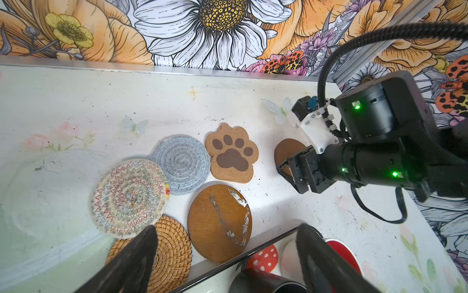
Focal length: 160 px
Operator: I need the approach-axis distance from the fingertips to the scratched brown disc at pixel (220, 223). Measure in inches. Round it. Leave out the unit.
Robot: 5
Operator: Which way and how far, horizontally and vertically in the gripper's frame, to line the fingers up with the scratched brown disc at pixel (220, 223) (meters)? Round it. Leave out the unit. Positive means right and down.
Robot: (-0.01, 0.15)
